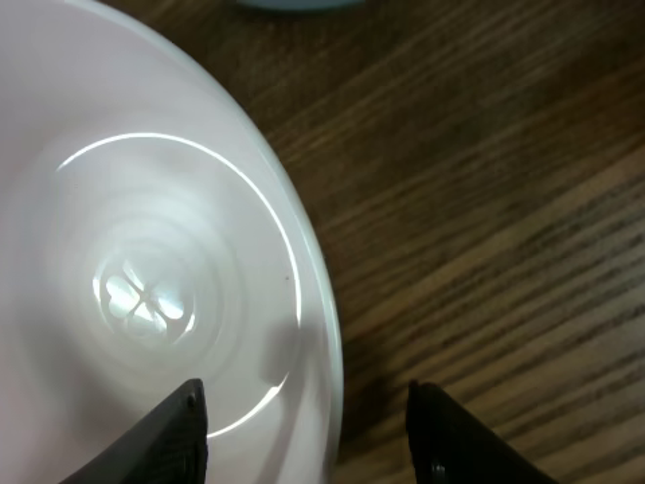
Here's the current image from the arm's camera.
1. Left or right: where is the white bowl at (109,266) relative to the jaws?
left
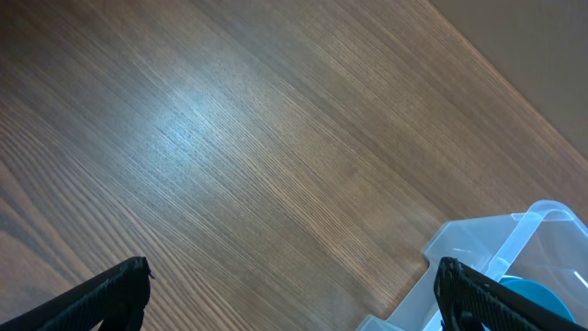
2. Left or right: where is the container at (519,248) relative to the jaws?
right
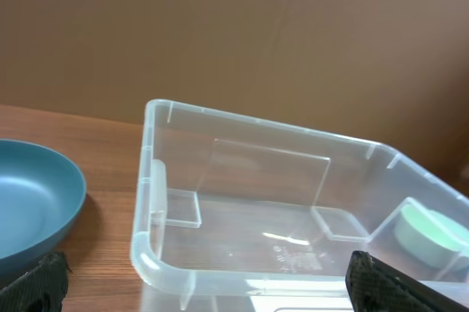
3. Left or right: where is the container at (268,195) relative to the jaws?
right
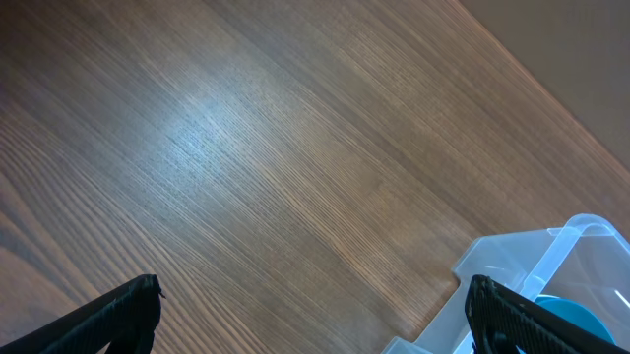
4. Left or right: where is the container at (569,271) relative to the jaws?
right
